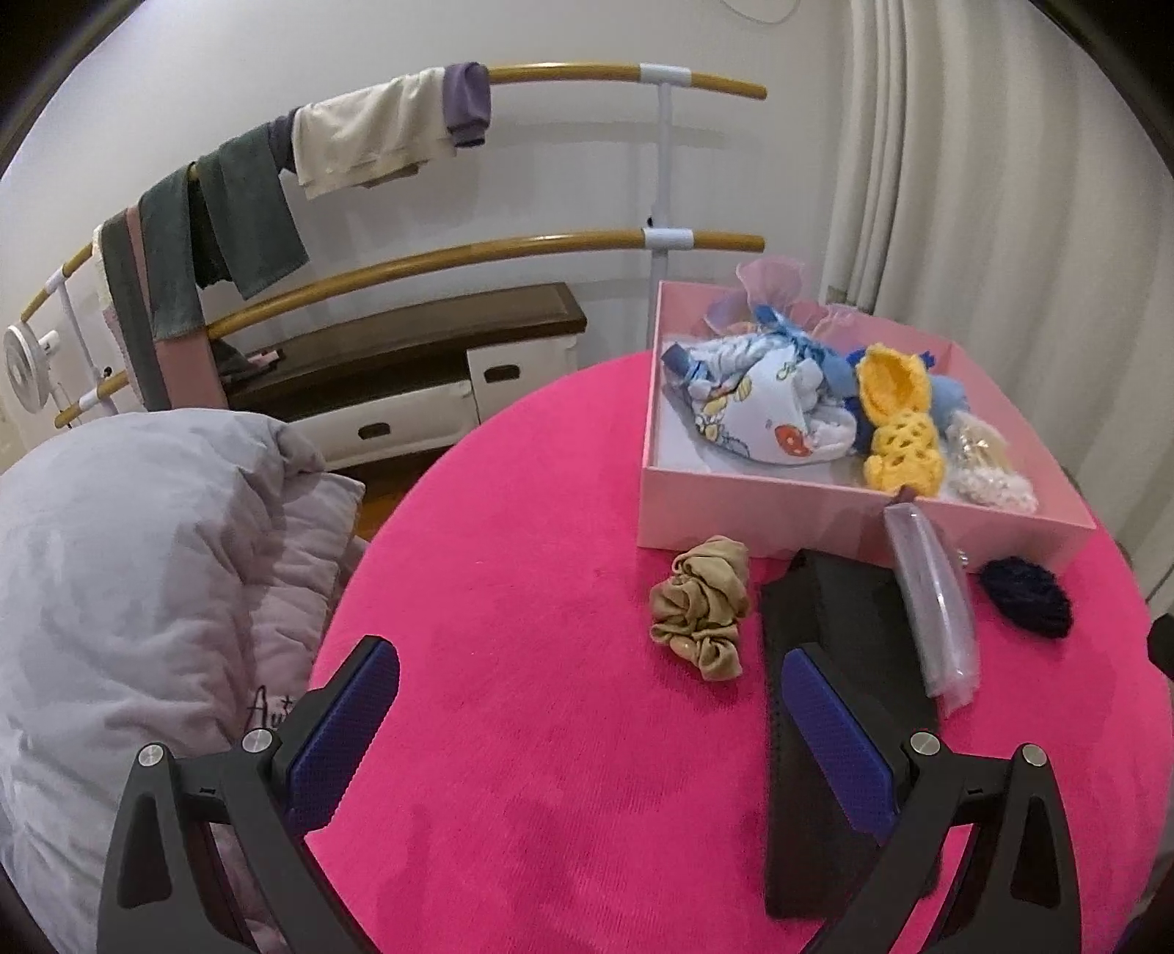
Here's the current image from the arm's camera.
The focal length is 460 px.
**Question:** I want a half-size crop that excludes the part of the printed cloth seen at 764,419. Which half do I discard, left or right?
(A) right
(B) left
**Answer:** A

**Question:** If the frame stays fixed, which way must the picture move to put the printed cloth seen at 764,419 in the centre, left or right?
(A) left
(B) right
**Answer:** A

